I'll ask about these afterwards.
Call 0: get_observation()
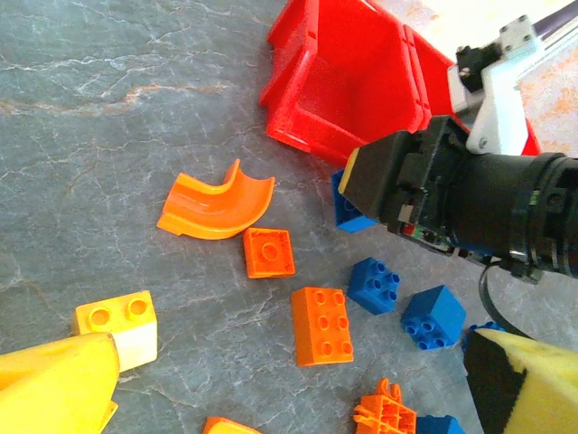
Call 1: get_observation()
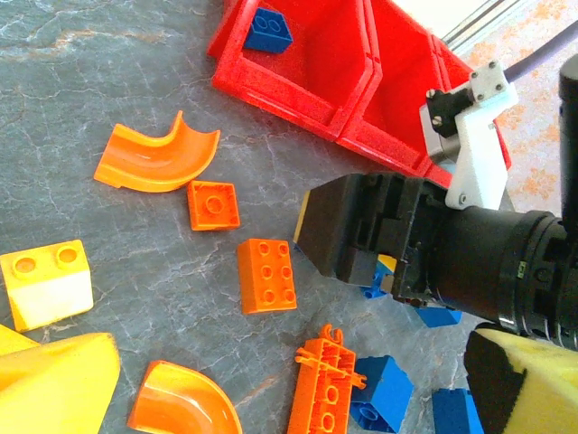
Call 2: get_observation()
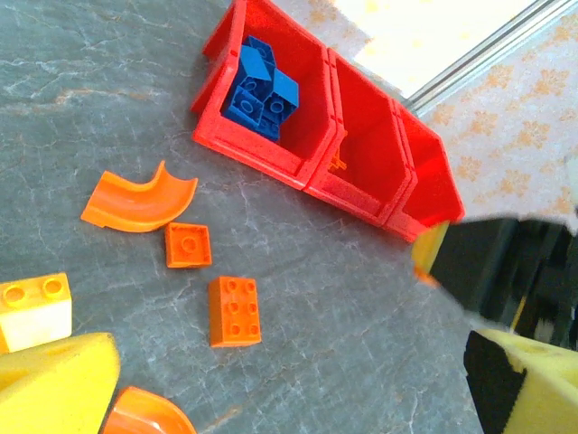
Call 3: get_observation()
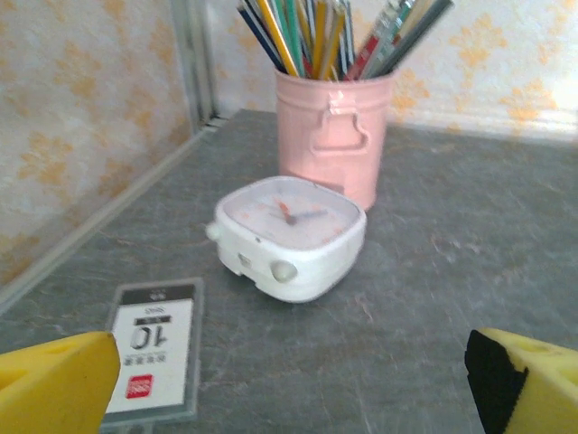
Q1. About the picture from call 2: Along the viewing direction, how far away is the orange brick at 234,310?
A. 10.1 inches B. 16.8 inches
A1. A

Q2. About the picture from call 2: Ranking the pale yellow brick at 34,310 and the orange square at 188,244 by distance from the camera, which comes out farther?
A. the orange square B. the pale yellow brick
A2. A

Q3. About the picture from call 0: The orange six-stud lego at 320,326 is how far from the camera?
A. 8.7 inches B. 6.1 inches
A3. A

